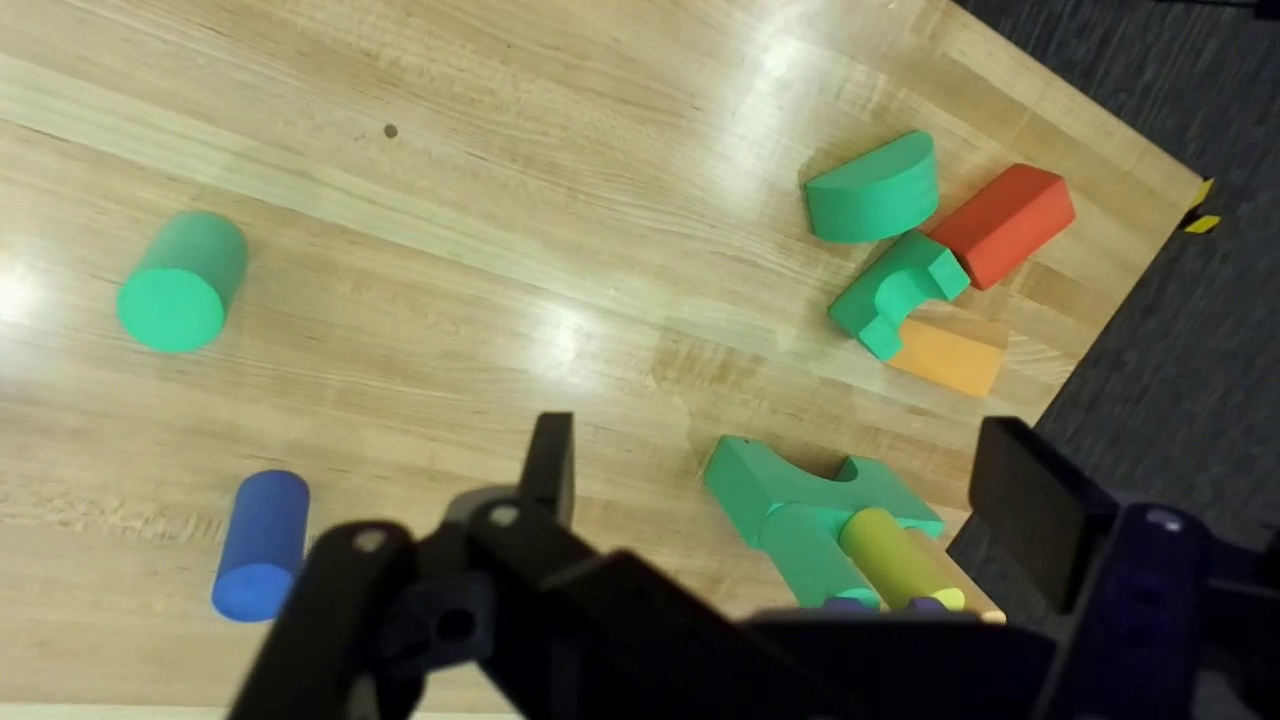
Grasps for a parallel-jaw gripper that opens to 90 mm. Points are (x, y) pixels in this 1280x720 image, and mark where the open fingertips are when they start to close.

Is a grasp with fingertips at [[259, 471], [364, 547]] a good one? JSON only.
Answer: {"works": false, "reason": "misses"}

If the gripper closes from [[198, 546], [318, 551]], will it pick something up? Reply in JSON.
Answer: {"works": true}

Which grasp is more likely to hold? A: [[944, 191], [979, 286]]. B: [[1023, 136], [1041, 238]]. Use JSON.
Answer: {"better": "A", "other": "off_balance"}

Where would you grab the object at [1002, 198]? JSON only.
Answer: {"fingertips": [[944, 189], [969, 294]]}

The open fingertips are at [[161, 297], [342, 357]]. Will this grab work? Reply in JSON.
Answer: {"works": false, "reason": "finger_hits_object"}

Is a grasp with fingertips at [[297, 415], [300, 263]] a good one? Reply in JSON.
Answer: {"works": false, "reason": "misses"}

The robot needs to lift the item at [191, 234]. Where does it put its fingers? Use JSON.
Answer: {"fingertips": [[111, 248], [258, 312]]}

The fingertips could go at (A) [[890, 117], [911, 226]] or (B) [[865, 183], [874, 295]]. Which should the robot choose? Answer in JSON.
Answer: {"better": "A", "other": "finger_hits_object"}

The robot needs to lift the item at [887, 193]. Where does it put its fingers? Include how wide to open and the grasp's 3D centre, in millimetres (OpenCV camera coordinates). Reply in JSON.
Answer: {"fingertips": [[869, 125], [874, 247]], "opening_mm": 77, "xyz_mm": [138, -102, 438]}

